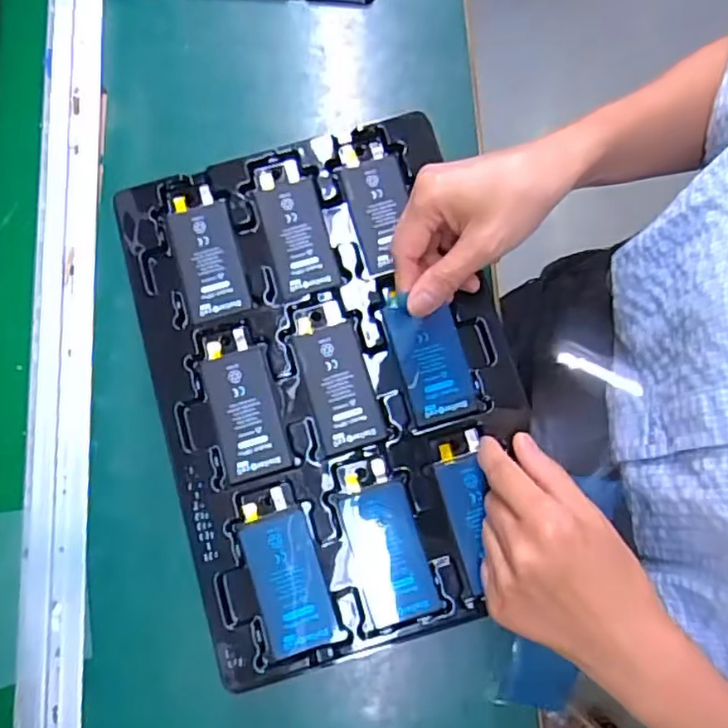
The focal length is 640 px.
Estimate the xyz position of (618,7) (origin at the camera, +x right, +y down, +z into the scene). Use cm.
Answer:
(57.6, -80.8, 145.1)

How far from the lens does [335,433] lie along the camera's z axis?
0.415 meters

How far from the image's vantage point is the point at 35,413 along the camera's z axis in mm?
459

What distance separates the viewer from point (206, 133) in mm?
502

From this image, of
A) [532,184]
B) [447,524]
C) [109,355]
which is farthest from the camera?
[109,355]

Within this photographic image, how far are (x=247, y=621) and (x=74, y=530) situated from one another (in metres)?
0.153

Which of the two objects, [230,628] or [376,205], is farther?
[376,205]

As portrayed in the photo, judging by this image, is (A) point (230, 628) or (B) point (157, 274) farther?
(B) point (157, 274)

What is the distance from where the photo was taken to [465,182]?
365 millimetres

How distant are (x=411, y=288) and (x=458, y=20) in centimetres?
28.1

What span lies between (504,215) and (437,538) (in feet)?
0.659

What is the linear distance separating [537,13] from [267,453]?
138.1 cm

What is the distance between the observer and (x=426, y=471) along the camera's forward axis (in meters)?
0.413

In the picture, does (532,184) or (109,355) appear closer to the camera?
(532,184)

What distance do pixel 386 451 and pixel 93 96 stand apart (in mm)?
369

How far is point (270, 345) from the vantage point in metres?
0.424

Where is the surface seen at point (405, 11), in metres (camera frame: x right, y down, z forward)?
(0.034, -0.288, 0.524)

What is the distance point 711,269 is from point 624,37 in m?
1.428

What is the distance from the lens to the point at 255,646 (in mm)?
385

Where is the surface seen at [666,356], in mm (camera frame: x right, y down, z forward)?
(174, -5, 369)

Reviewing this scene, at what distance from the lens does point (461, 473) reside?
1.340 ft

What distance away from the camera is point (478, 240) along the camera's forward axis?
0.372 metres

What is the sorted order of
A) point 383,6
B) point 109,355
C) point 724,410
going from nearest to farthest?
point 724,410 < point 109,355 < point 383,6
